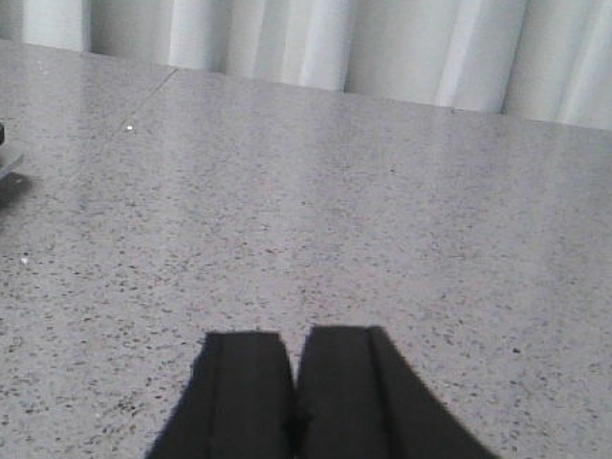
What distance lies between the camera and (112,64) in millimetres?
663

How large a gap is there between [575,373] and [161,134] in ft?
1.054

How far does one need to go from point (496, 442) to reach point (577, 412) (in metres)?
0.046

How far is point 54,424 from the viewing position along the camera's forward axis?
9.26 inches

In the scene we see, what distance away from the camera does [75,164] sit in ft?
1.421

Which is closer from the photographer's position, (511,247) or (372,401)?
(372,401)

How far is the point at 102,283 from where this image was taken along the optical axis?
316mm

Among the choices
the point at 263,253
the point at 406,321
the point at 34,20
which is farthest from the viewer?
the point at 34,20

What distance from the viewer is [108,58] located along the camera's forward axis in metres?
0.683

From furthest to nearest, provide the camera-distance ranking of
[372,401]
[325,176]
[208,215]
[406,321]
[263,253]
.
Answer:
[325,176]
[208,215]
[263,253]
[406,321]
[372,401]

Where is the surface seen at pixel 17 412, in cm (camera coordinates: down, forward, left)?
(6.2, 23.7, 9.7)

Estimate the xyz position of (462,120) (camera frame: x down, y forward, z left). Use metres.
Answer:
(-0.105, 0.670, -0.149)

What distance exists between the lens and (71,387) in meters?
0.252

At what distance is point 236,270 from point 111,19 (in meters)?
0.464

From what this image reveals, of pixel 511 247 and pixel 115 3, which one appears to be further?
pixel 115 3

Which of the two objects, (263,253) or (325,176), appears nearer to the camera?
(263,253)

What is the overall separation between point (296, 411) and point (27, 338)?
0.214 metres

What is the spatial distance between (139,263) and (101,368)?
81mm

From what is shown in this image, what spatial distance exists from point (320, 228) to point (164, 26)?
0.400 meters

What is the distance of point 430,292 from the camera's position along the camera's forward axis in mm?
355

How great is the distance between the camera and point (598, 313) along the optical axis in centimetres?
36.4

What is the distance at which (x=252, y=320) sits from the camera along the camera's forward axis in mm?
308

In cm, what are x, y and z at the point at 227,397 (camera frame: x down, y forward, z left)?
(2.1, 8.8, 1.0)
